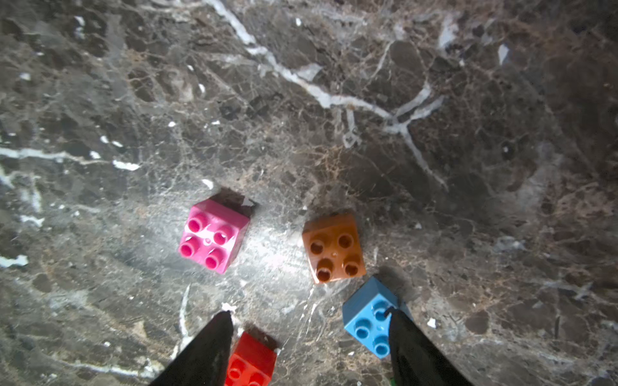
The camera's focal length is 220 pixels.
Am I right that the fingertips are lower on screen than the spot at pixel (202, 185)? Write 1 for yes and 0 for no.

1

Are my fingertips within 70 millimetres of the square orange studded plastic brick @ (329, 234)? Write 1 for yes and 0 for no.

1

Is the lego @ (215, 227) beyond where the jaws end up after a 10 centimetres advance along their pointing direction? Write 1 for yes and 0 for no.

0

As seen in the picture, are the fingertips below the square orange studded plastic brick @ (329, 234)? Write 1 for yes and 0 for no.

1

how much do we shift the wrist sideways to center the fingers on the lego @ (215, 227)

5.5 centimetres to the left

